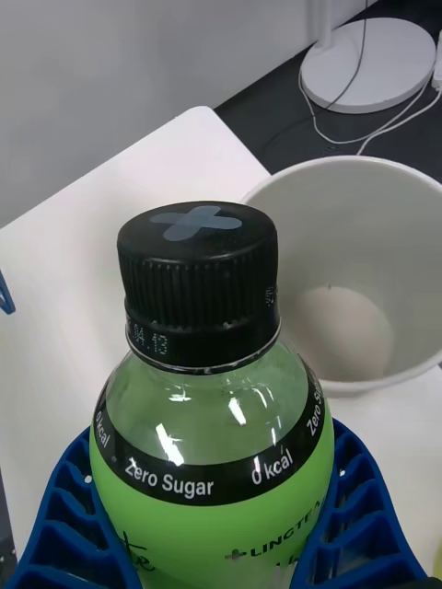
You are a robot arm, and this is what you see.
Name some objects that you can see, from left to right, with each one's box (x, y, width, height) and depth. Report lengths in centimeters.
- white bucket: [245, 156, 197, 240], 40.3 cm
- white lamp base: [301, 18, 135, 96], 157.5 cm

